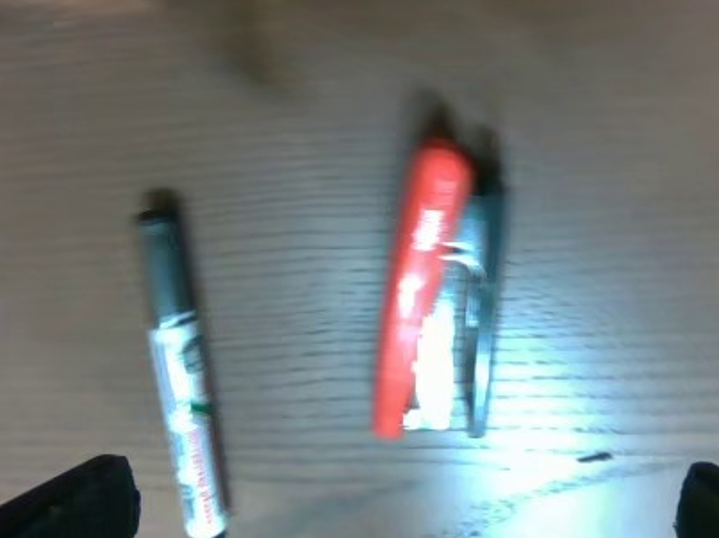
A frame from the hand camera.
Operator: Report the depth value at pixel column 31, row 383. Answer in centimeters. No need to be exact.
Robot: Around 23 centimeters.
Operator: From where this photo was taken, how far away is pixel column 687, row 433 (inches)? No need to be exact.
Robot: Roughly 8 inches.
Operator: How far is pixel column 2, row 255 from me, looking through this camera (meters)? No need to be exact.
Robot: It's roughly 0.21 meters from the lens.
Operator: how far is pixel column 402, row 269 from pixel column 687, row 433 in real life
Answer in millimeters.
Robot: Close to 133 millimeters.
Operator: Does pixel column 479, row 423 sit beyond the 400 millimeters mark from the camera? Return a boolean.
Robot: false
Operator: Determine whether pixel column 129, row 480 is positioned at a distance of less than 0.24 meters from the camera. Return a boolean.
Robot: true
